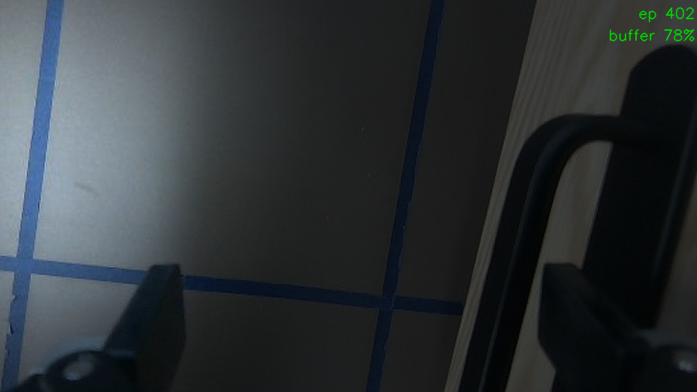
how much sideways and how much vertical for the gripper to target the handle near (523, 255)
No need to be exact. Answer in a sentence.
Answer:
It needs 38 millimeters to the right and 14 millimeters up.
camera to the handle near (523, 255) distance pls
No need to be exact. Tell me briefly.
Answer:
Depth: 140 millimeters.
